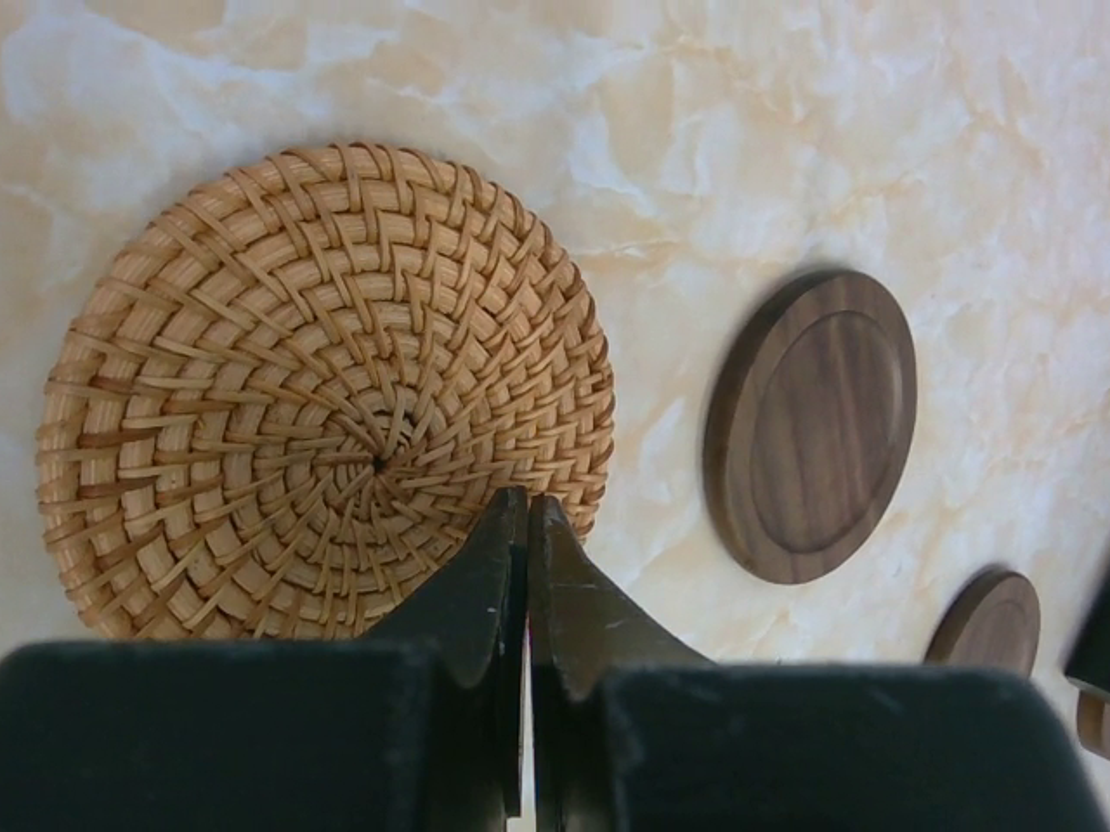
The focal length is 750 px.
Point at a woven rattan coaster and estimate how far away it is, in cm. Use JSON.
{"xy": [314, 434], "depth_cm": 13.1}
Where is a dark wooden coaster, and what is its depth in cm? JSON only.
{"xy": [810, 422], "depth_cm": 20.6}
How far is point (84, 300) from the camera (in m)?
0.11
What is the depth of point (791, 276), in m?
0.20
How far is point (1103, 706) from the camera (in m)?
0.40
